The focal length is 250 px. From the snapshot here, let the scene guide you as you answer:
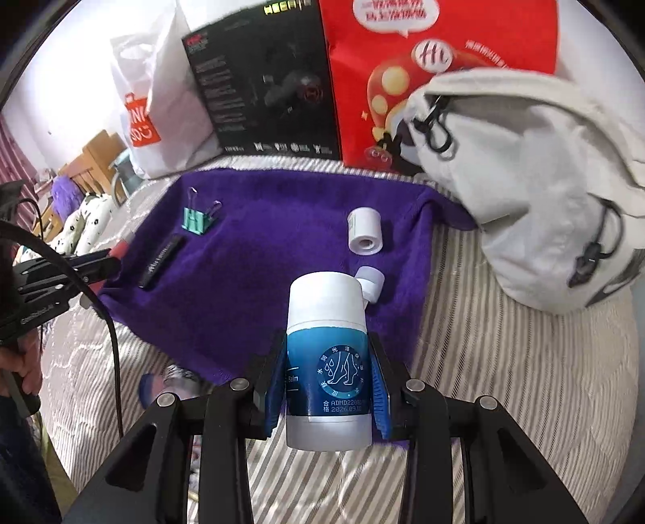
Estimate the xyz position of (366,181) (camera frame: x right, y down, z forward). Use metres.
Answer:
(0.037, -0.088, 0.222)

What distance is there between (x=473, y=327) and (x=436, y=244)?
0.086 m

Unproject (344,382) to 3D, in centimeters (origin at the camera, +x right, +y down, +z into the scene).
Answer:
(0.6, 4.0, 8.5)

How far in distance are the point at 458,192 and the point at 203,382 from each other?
0.803 ft

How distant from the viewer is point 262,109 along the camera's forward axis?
10.56 inches

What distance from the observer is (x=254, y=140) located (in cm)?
32.1

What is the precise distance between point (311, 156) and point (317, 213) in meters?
0.122

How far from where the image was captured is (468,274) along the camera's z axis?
0.197 m

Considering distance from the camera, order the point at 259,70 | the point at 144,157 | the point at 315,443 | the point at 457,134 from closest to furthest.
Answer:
the point at 315,443
the point at 457,134
the point at 259,70
the point at 144,157

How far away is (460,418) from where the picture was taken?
6.2 cm

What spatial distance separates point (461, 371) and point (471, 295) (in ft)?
0.217

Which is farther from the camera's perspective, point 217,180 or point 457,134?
point 217,180

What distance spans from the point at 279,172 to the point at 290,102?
10.2 centimetres

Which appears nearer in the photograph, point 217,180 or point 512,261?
point 512,261

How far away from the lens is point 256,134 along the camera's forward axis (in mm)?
310

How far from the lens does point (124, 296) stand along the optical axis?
0.725 ft

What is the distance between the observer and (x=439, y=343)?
171 millimetres

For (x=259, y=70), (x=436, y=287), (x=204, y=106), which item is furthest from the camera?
(x=204, y=106)

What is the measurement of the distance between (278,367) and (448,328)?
14.4 centimetres

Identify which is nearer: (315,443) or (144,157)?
(315,443)

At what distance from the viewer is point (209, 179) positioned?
28.0 cm

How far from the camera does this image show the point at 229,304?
20.9 centimetres

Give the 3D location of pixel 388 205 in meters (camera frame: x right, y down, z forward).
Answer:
(0.056, -0.064, 0.219)
